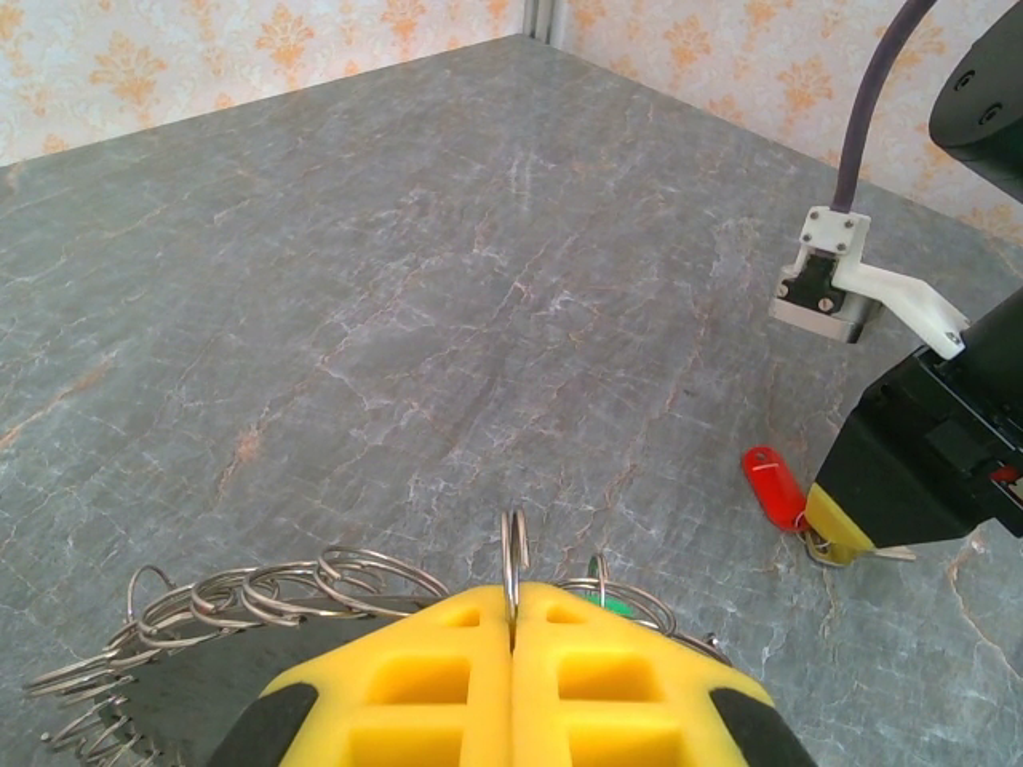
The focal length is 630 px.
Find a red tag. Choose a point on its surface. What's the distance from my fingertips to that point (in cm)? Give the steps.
Where the fingertips would meet: at (511, 617), depth ≈ 9.4 cm
Red tag: at (784, 502), depth ≈ 30.4 cm
Forward = object depth - fingertip depth = 30.4 - 9.4 = 21.0 cm
Right of the fingertips ≈ 13.5 cm
Down from the fingertips ≈ 2.2 cm
Straight-line distance = sqrt(forward^2 + right^2 + down^2) = sqrt(21.0^2 + 13.5^2 + 2.2^2) = 25.1 cm
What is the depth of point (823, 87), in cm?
61.6
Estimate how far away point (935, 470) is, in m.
0.230
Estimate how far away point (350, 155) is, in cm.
51.1
